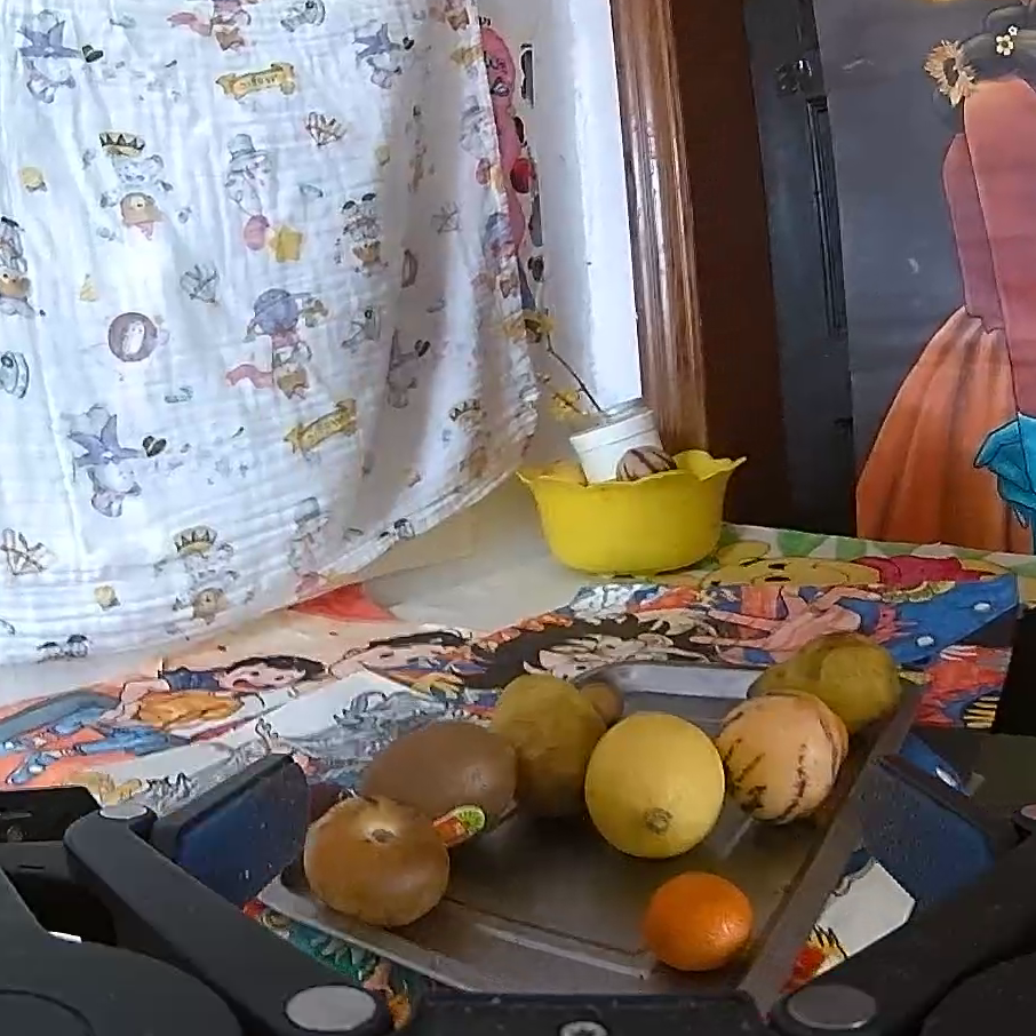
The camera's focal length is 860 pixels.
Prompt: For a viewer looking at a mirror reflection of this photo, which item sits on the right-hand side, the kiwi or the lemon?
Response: the kiwi

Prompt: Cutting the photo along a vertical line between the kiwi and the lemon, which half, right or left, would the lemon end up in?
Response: right

